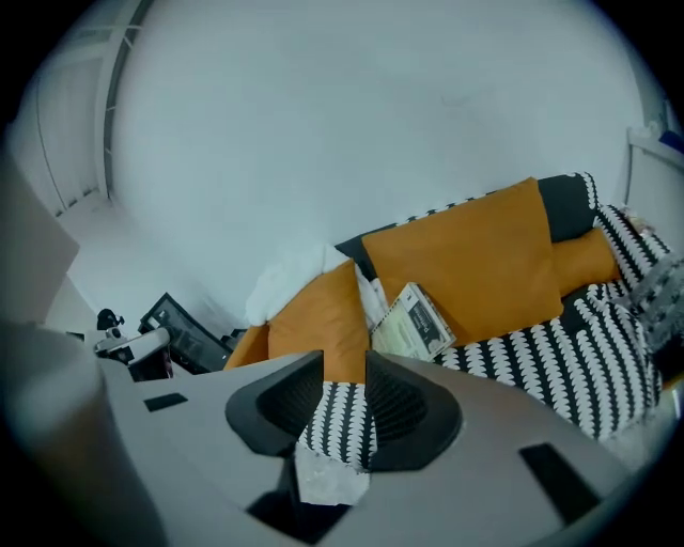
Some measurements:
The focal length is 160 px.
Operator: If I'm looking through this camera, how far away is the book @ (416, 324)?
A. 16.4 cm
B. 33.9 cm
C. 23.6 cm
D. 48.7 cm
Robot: B.
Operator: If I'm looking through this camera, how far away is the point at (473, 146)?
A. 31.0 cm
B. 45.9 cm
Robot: A.
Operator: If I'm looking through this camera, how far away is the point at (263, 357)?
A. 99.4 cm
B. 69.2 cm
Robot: B.
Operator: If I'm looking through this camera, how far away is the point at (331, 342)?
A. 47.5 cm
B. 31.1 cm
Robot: A.
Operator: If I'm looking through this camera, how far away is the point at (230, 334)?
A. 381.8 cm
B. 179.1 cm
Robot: B.
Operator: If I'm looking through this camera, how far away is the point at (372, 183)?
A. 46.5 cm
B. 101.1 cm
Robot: A.
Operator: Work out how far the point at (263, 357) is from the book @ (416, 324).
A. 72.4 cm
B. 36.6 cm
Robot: A.
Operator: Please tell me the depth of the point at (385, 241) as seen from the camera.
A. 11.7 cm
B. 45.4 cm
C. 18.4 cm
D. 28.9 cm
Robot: B.
